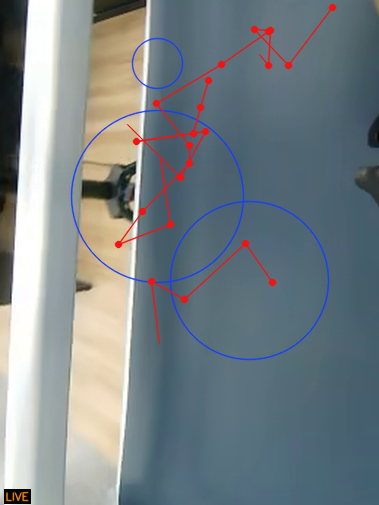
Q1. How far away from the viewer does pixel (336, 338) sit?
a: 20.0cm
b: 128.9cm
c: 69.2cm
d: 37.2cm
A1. a

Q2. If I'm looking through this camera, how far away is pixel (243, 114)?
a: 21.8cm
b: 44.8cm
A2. a

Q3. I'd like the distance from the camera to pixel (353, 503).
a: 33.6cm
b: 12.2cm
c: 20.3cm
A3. c

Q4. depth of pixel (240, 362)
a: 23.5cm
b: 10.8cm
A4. a

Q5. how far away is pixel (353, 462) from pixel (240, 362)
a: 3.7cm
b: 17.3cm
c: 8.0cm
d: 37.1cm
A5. c

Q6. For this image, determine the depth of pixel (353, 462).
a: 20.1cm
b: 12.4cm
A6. a

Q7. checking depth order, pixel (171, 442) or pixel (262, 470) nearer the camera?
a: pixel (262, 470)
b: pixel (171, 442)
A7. a

